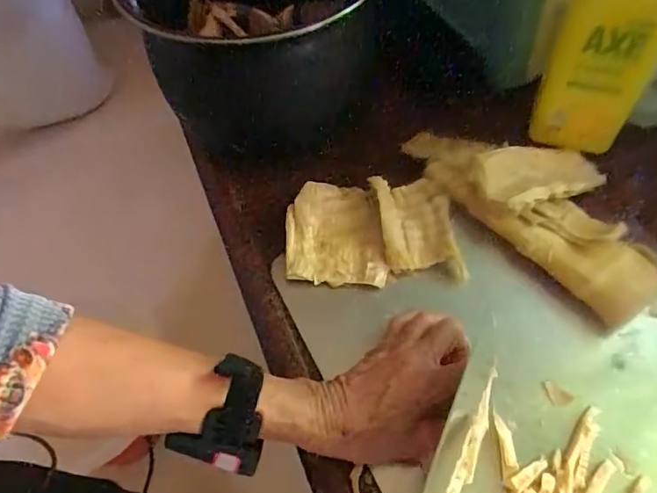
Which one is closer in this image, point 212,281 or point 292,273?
point 292,273

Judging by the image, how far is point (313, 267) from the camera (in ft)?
1.48

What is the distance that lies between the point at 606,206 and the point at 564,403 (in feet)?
0.74

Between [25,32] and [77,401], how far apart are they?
1373 mm

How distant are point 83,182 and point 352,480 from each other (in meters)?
1.84

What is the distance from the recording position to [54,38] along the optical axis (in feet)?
4.36

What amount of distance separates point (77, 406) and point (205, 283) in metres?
1.86

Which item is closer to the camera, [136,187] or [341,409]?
[341,409]

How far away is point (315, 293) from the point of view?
1.454 feet

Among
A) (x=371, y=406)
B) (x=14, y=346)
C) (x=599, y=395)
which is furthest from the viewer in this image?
(x=599, y=395)

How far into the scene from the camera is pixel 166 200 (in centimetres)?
194.1

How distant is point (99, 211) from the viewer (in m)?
1.88

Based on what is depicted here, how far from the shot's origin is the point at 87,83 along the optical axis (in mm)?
1469

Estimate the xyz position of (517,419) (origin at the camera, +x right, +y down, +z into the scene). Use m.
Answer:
(0.146, 0.133, 0.379)

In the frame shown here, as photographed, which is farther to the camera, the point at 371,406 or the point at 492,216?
the point at 492,216

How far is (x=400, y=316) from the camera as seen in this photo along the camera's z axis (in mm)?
417

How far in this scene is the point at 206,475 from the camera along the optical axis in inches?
42.10

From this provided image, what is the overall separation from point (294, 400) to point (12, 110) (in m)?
1.57

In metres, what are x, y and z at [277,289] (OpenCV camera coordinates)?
(-0.045, 0.039, 0.446)

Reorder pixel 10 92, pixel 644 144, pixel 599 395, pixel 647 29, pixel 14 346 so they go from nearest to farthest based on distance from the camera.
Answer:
pixel 14 346, pixel 599 395, pixel 647 29, pixel 644 144, pixel 10 92

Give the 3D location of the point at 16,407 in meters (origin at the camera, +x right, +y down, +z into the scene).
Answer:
(-0.165, 0.085, 0.265)

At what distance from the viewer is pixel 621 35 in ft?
1.45

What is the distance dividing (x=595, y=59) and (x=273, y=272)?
1.204 ft
